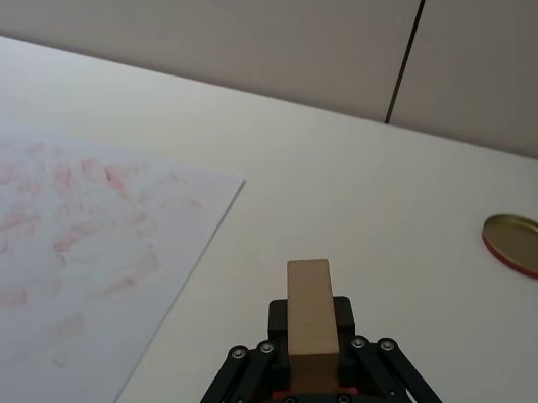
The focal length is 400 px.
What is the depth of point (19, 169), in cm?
27.3
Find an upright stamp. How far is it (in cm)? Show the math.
Location: (309, 314)
Endpoints: (287, 327), (336, 325)
Size in the image = √((336 - 287)² + (327 - 325)²) = 49 px
Physical size ≈ 1.8 cm
Distance from the camera = focal length · physical size / size in the image = 400 · 1.8 / 49 = 14.7 cm
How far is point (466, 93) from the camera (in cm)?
43.2
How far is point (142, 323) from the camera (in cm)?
20.0
